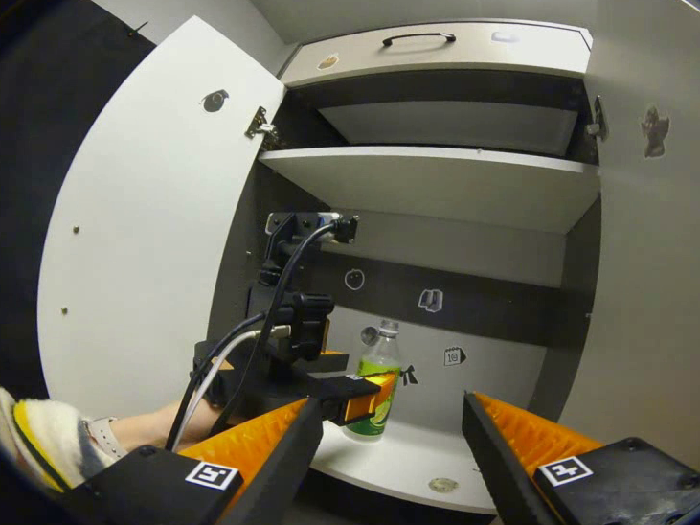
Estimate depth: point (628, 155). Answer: About 0.150 meters.
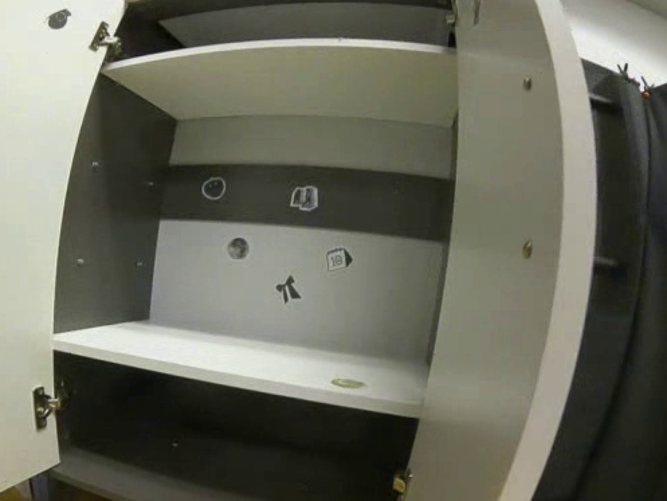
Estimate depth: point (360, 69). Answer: About 0.525 meters.
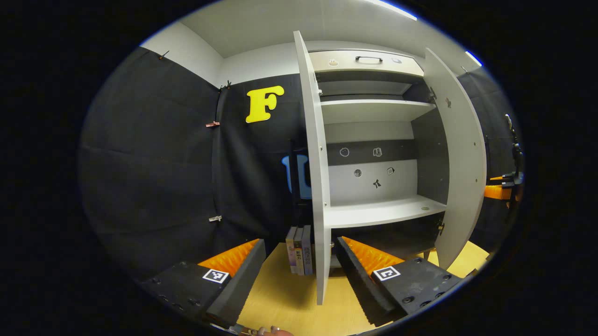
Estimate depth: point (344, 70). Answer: About 0.439 meters.
